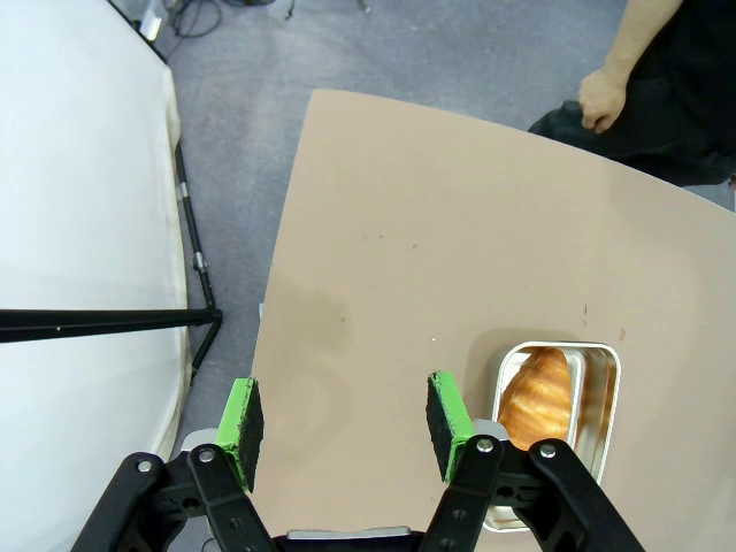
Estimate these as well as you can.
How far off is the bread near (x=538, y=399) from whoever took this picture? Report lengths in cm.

33.4 centimetres

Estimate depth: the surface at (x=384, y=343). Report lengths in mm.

393 millimetres

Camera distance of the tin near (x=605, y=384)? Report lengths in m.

0.338 metres

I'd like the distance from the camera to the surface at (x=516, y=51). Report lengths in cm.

161.1 centimetres

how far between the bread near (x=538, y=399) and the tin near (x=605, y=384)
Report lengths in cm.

7.5 centimetres

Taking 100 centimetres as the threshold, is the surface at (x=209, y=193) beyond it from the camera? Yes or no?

Yes

